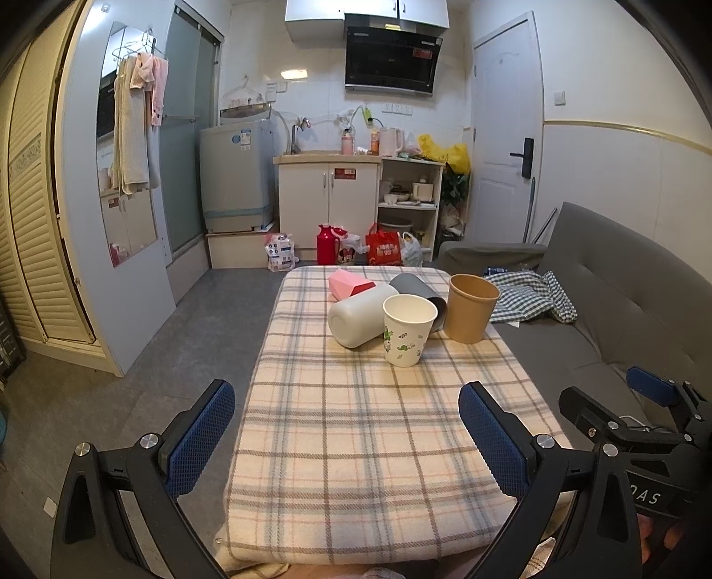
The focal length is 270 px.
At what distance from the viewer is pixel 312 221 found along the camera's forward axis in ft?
6.246

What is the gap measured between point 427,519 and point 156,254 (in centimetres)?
155.2

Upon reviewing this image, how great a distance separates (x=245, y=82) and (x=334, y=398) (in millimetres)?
2521

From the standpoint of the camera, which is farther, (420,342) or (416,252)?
(416,252)

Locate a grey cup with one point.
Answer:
[416,290]

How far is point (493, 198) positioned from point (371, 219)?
2.995 ft

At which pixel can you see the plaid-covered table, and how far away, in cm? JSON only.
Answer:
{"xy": [356, 423], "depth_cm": 28.4}

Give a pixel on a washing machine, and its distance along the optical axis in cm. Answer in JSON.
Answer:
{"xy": [235, 178], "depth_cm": 161.4}

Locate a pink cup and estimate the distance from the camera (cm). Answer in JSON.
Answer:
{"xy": [349, 285], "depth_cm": 45.2}

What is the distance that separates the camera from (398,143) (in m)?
1.741

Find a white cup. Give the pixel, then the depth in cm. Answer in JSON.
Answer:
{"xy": [358, 319], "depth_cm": 37.0}

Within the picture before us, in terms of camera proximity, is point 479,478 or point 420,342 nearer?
point 479,478

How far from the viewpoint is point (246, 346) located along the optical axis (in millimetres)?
1183

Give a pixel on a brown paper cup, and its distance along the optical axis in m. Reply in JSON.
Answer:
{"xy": [471, 307], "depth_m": 0.377}

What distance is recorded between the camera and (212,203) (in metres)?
1.700

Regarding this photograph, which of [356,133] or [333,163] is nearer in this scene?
[333,163]

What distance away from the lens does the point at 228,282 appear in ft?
5.721

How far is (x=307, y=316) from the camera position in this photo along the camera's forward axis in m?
0.468

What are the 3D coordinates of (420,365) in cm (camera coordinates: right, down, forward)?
(10.6, 8.6, 37.0)

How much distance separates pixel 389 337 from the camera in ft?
1.160

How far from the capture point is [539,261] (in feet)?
3.473

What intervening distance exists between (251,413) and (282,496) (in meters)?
0.111

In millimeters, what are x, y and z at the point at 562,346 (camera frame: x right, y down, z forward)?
(722, 140, 692)
